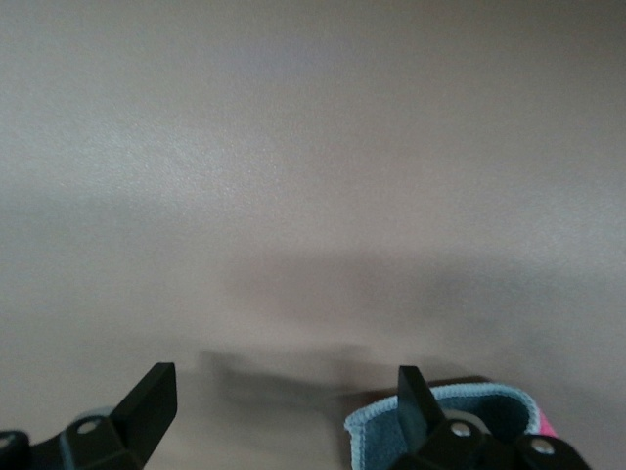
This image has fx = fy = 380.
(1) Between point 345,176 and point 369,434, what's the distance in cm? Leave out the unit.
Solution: 11.3
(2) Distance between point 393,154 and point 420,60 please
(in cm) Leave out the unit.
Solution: 4.3
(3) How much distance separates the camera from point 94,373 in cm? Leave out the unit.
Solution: 17.2
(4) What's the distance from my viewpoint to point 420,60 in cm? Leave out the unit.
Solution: 16.6
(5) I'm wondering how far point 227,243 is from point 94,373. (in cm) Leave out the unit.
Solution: 8.6
